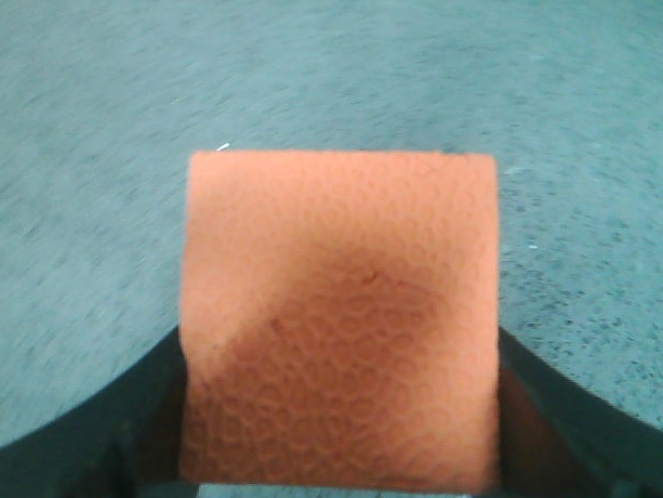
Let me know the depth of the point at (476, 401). 9.2 cm
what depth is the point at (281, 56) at 27.8 cm
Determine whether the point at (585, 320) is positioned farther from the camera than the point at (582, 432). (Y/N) Y
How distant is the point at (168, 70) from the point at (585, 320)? 23.9 cm
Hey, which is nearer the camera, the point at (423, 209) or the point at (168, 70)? the point at (423, 209)
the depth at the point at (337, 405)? 9.3 cm
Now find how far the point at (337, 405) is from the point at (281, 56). 22.7 cm
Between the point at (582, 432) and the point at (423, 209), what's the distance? 4.4 cm
